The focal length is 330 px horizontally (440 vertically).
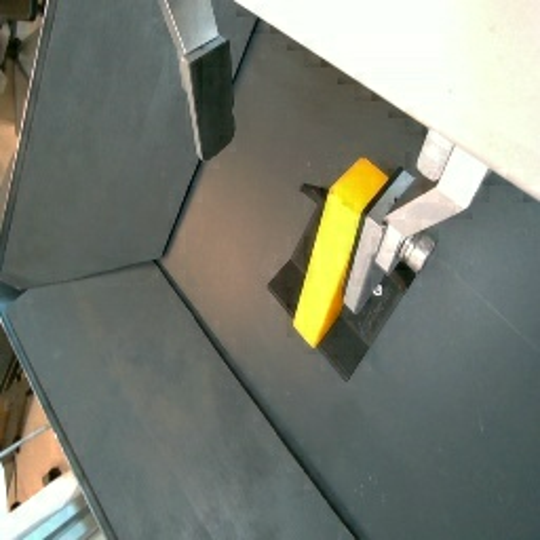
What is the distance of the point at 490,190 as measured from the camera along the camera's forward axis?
0.306m

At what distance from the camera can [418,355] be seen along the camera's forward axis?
0.347 m

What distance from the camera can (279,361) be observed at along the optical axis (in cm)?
42.9

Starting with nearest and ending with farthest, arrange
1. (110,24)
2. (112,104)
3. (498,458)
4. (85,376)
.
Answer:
(498,458), (110,24), (112,104), (85,376)

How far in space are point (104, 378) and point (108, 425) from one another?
0.160 ft

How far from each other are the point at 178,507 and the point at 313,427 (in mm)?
180

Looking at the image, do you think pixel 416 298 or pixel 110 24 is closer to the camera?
pixel 416 298

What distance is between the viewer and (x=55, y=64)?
393mm

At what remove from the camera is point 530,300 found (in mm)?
297

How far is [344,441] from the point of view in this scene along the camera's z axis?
394 mm

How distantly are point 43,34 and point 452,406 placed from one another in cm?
54.9

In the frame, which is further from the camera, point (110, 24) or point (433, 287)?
point (110, 24)

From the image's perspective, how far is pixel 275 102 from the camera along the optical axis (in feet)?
1.326

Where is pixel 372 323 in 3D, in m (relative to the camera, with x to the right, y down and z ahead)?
(0.119, 0.044, 0.361)

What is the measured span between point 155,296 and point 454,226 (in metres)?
0.400

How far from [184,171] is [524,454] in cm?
45.4

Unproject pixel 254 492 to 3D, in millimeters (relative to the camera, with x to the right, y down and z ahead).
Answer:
(-12, 206, 403)

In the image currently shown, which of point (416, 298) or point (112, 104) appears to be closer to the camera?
point (416, 298)

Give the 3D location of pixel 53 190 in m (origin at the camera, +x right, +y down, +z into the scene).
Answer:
(-0.291, -0.082, 0.452)

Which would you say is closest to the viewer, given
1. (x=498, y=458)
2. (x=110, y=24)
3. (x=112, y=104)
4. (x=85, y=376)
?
(x=498, y=458)

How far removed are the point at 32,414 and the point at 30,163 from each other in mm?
2166

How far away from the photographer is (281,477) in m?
0.409

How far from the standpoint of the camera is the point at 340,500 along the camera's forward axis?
0.403m
